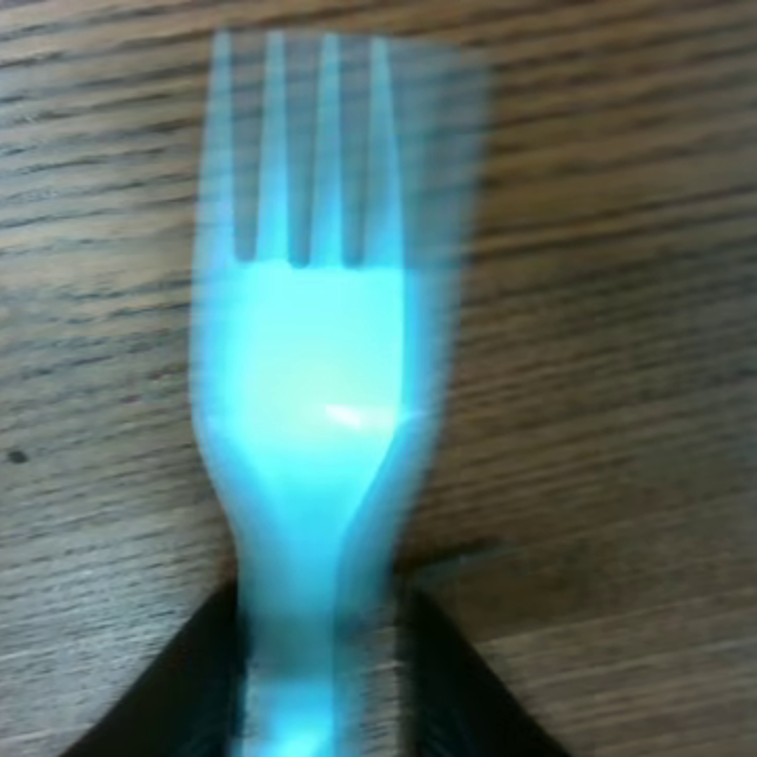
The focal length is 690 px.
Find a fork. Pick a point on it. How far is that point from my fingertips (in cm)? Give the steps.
Where the fingertips would meet: pixel (321, 621), depth ≈ 9.5 cm
Fork: pixel (341, 118), depth ≈ 7.6 cm
Ahead = object depth - fingertip depth = 7.6 - 9.5 = -1.9 cm
Right of the fingertips ≈ 0.2 cm
Down from the fingertips ≈ -6.3 cm
Total distance = √(ahead² + right² + down²) = √((-1.9)² + 0.2² + (-6.3)²) = 6.6 cm
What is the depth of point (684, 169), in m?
0.080
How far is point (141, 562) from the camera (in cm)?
9.6
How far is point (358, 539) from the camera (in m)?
0.090
